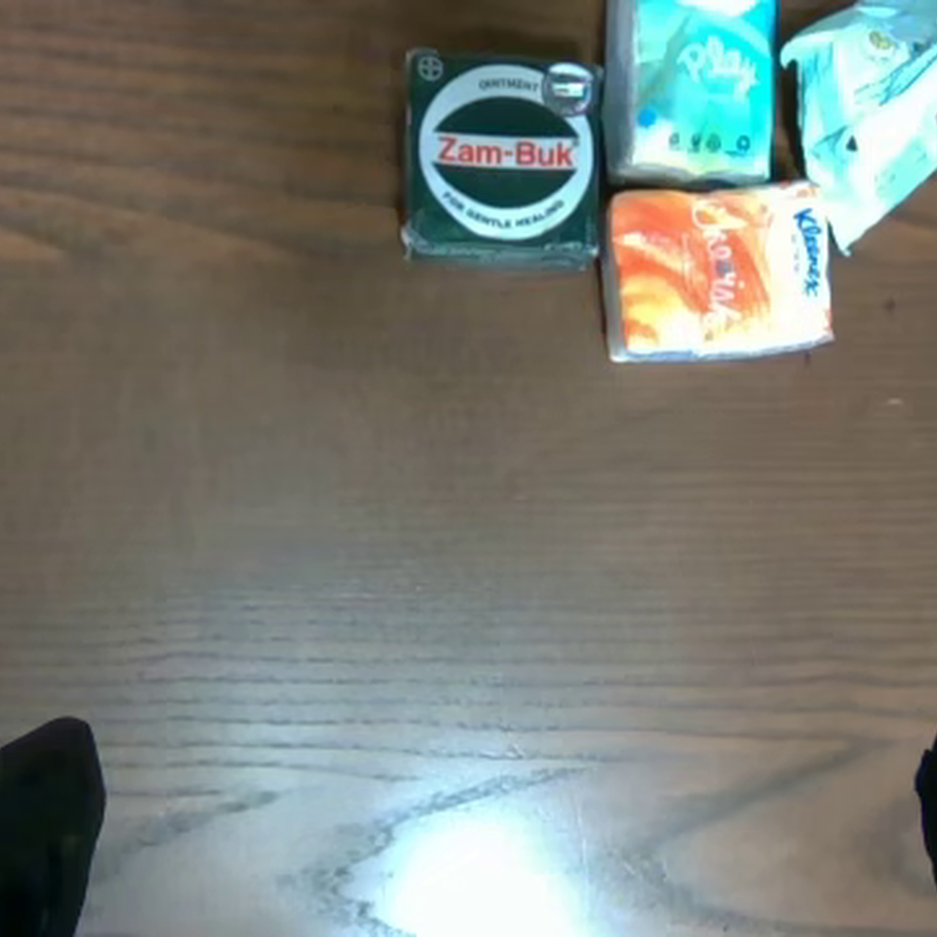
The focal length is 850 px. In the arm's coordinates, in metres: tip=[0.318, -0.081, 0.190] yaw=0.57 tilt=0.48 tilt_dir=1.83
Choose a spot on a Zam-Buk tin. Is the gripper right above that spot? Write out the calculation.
Zam-Buk tin: pixel (501, 162)
Where the gripper would land: (414, 566)
Gap right in the picture ~ 0.025 m
Gap up in the picture ~ 0.132 m
Picture right, in the arm's axes = (cos(yaw), sin(yaw)) = (cos(0.57), sin(0.57)) = (0.842, 0.540)
Picture up, in the arm's axes = (-sin(yaw), cos(yaw)) = (-0.540, 0.842)
Move = gap right * picture right + gap up * picture up = 0.025 * (0.842, 0.540) + 0.132 * (-0.540, 0.842) = (-0.050, 0.125) m
New position = tip + move = (0.318, -0.081) + (-0.050, 0.125) = (0.268, 0.044) m
Length of the move = sqrt((-0.050)**2 + 0.125**2) = 0.135 m
Lined up (within 0.02 m)? 0.135 >= 0.02, so no
